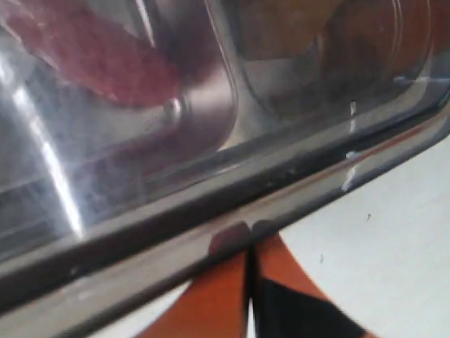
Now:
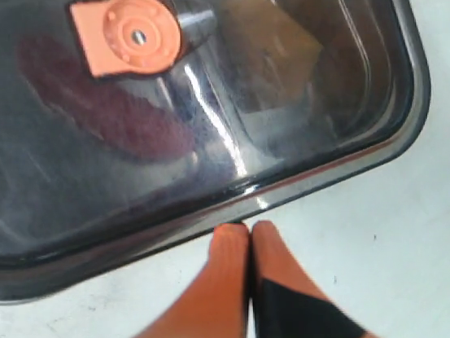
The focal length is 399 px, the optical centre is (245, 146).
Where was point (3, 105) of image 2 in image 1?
out of view
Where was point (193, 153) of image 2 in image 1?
[175, 100]
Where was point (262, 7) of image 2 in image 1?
out of view
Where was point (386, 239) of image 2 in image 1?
[381, 223]
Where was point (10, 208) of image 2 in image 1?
out of view
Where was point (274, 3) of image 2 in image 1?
out of view
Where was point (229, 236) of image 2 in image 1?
moved
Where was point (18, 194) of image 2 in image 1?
out of view
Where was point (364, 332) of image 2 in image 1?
on the gripper
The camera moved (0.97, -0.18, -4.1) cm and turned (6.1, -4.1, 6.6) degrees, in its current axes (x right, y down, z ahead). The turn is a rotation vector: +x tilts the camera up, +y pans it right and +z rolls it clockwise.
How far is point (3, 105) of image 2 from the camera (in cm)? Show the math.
Same point in image 1: out of view, so can't triangulate
Depth by eye ≈ 19.8 cm
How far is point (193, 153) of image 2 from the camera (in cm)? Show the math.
Same point in image 1: (175, 100)
Lens distortion: small
Without the rotation = (175, 100) rotated by (-6.1, 4.1, -6.6) degrees = (202, 149)
Shift in x = 202 - 193 = 9 px, too small to triangulate
Depth by eye ≈ 22.0 cm
